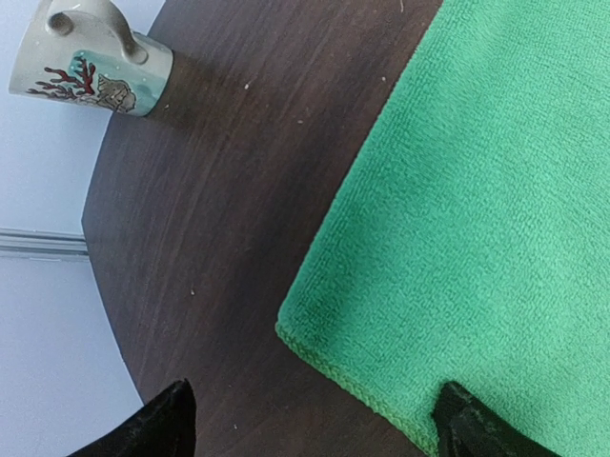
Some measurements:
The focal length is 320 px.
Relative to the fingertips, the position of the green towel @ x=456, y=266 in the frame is higher.
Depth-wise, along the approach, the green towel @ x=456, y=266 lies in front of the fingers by 0.02 m.
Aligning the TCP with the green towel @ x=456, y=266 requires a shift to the right.
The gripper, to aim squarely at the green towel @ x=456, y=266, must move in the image up.
